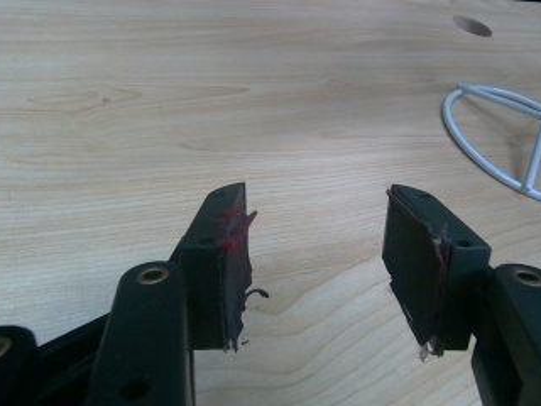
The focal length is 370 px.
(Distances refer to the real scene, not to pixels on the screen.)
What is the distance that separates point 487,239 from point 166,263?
0.202 meters

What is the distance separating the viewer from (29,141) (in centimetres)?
19.7

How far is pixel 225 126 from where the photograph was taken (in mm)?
233

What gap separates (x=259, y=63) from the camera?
0.286 meters

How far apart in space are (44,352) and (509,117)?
36.0 cm

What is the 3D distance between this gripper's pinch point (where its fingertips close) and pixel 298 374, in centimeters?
6.9

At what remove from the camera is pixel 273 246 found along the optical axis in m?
0.182

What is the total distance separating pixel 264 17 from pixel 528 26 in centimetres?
37.5

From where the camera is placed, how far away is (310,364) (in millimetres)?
149

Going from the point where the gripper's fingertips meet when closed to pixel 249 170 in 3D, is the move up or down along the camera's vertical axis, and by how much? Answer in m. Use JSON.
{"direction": "up", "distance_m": 0.026}

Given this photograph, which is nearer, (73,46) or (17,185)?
(17,185)

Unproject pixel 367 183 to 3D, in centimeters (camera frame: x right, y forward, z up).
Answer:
(6.0, 22.3, 1.2)

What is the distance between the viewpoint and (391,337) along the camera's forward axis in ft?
0.532

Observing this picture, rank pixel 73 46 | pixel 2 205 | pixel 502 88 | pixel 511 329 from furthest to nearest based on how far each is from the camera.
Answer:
pixel 502 88
pixel 73 46
pixel 2 205
pixel 511 329

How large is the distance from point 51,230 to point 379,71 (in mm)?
273

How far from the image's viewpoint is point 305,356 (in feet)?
0.495

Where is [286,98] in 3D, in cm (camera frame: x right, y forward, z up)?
(1.2, 26.3, 7.5)

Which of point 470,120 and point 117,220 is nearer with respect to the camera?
point 117,220

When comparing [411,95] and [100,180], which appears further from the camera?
[411,95]

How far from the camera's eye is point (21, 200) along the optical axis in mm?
174

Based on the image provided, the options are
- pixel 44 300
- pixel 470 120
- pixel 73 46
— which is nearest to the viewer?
pixel 44 300

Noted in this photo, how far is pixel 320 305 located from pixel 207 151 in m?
0.109

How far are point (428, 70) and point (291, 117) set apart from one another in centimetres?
17.0

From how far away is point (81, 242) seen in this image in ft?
0.545

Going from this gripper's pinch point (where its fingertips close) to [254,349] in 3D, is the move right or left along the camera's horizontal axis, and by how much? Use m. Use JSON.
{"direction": "left", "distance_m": 0.020}

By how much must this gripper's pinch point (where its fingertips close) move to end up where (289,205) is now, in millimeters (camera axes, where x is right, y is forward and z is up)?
(-3, 88, 6)

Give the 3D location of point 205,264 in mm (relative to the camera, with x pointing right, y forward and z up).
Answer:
(-13, 75, -13)
